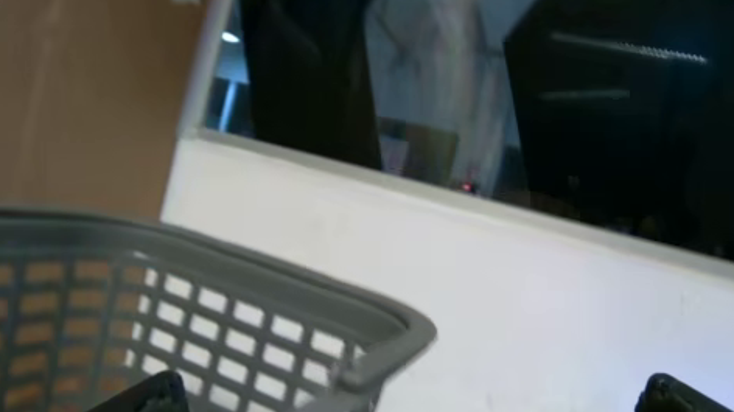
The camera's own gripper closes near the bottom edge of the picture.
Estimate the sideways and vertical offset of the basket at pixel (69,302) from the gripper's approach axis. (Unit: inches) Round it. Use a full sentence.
Aligning the claw with the basket at pixel (69,302) in gripper coordinates takes 10 in to the left and 6 in down.
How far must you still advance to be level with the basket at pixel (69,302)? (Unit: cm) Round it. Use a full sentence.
Measured along the approach axis, the fingertips are short of the basket at pixel (69,302) by 24 cm.
